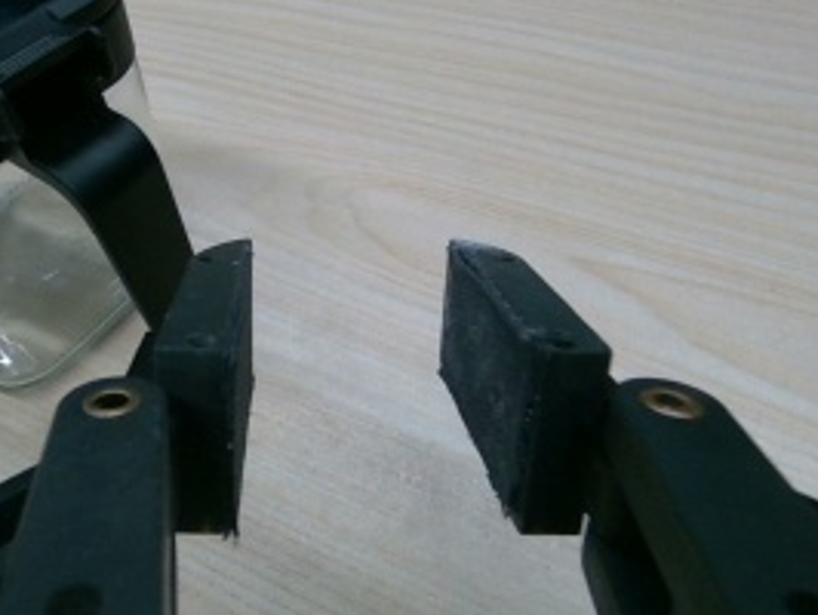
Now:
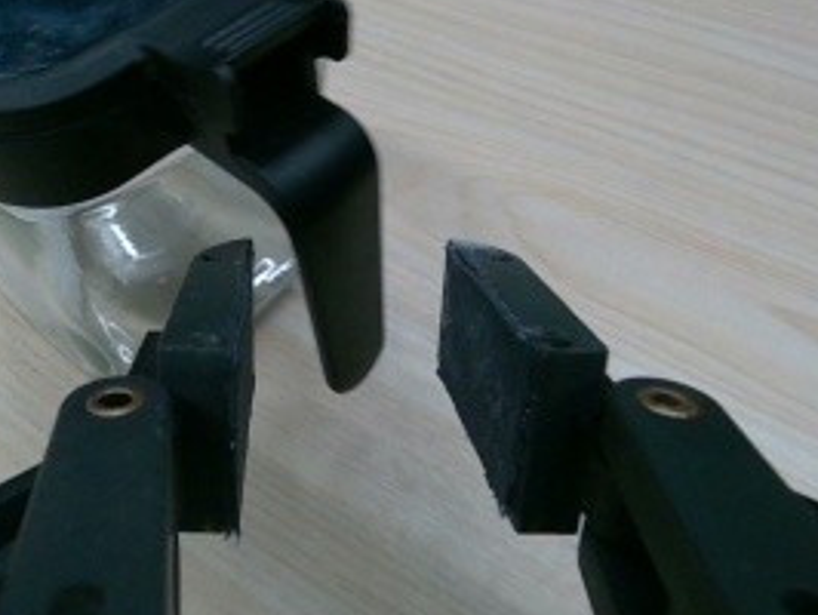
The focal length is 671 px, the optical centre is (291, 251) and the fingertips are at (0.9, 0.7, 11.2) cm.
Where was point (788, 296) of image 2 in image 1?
[587, 249]
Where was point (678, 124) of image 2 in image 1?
[499, 115]
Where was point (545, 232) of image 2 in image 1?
[382, 217]
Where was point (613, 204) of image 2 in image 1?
[441, 188]
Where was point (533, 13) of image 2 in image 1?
[378, 34]
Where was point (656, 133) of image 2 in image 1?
[480, 125]
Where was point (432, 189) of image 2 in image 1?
[284, 192]
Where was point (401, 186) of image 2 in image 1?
[257, 192]
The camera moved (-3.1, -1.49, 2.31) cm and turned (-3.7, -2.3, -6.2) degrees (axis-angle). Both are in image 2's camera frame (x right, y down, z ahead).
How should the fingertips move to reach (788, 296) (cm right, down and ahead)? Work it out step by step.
In image 1: (587, 249)
Lens distortion: small
Corrected for the turn = (587, 249) rotated by (3.7, 2.3, 6.2) degrees = (621, 239)
Parallax in x = 621 - 788 = -167 px
Pixels from centre = 621 - 291 = 330 px
Depth = (focal length * move right - pixels from centre * move ahead) / parallax = (671 * (-3.1) - 330 * 2.31) / (-167) = (-2080.1 - 762.3) / (-167) = -2842.4 / (-167) = 17.0 cm
Right of the camera ~ 12.8 cm
Down from the camera ~ 1.2 cm
From the fingertips = (right, down, depth) - fingertips = (12.8, 1.2, 17.0) - (0.9, 0.7, 11.2) = (11.9, 0.5, 5.8) cm
Is that point where the fingertips would close? no
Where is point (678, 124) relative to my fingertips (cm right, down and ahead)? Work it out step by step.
In image 1: (499, 115)
Lens distortion: small
Corrected for the turn = (499, 115) rotated by (3.7, 2.3, 6.2) degrees = (548, 93)
Parallax in x = 548 - 678 = -130 px
Pixels from centre = 548 - 291 = 257 px
Depth = (focal length * move right - pixels from centre * move ahead) / parallax = (671 * (-3.1) - 257 * 2.31) / (-130) = (-2080.1 - 593.67) / (-130) = -2673.77 / (-130) = 20.6 cm
Right of the camera = (x - centre x) * depth / focal length = (678 - 291) * 20.6 / 671 = 11.9 cm
Down from the camera = (y - centre y) * depth / focal length = (124 - 251) * 20.6 / 671 = -3.9 cm
From the fingertips = (right, down, depth) - fingertips = (11.9, -3.9, 20.6) - (0.9, 0.7, 11.2) = (11.0, -4.6, 9.4) cm
Is that point where the fingertips would close? no
